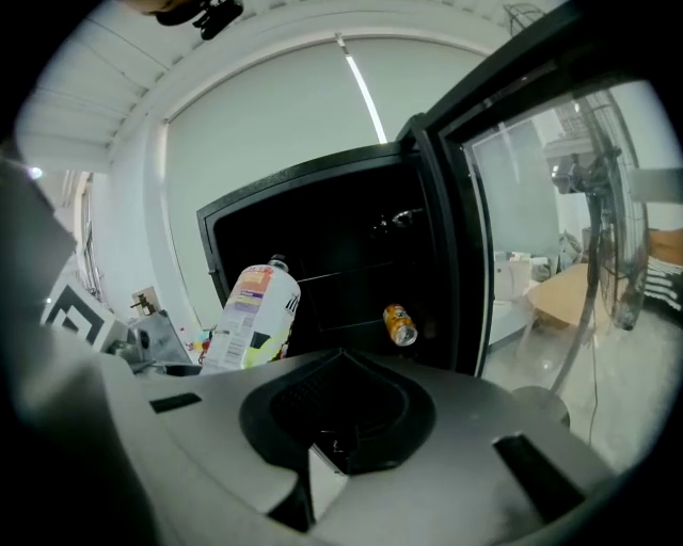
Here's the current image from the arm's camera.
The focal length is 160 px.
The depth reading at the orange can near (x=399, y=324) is 0.335m.
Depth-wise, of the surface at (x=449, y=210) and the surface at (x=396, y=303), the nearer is the surface at (x=449, y=210).
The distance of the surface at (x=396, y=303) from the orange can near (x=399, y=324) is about 0.108m.
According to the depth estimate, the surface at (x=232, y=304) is 0.150m from the camera.
